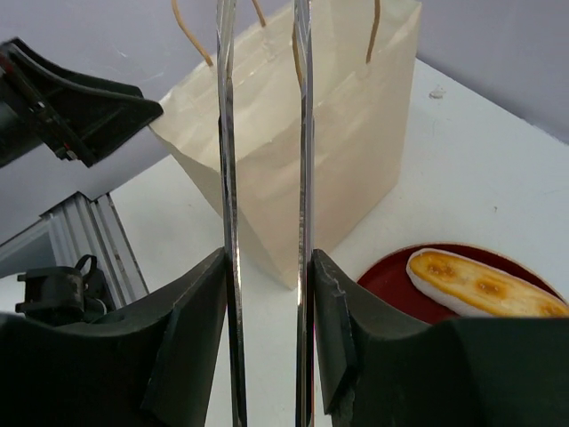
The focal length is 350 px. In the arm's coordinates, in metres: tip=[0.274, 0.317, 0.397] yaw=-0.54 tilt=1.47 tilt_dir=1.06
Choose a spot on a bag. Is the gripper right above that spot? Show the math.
Bag: pixel (362, 71)
Where the gripper would land: (343, 386)
Gap right in the image ~ 0.061 m
Gap up in the image ~ 0.216 m
Image right, in the arm's axes = (cos(yaw), sin(yaw)) = (cos(-0.54), sin(-0.54)) = (0.858, -0.514)
Image up, in the arm's axes = (-sin(yaw), cos(yaw)) = (0.514, 0.858)
Move = gap right * image right + gap up * image up = 0.061 * (0.858, -0.514) + 0.216 * (0.514, 0.858) = (0.163, 0.154) m
New position = tip + move = (0.274, 0.317) + (0.163, 0.154) = (0.437, 0.471) m
Length of the move = sqrt(0.163**2 + 0.154**2) = 0.224 m
Lined up (within 0.02 m)? 0.224 >= 0.02, so no
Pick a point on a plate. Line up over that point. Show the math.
Plate: pixel (388, 280)
Where the gripper would land: (343, 386)
Gap right in the image ~ 0.077 m
Gap up in the image ~ 0.138 m
Image right, in the arm's axes = (cos(yaw), sin(yaw)) = (cos(-0.54), sin(-0.54)) = (0.858, -0.514)
Image up, in the arm's axes = (-sin(yaw), cos(yaw)) = (0.514, 0.858)
Move = gap right * image right + gap up * image up = 0.077 * (0.858, -0.514) + 0.138 * (0.514, 0.858) = (0.137, 0.079) m
New position = tip + move = (0.274, 0.317) + (0.137, 0.079) = (0.411, 0.396) m
Length of the move = sqrt(0.137**2 + 0.079**2) = 0.158 m
Lined up to begin with (within 0.02 m)? 0.158 >= 0.02, so no
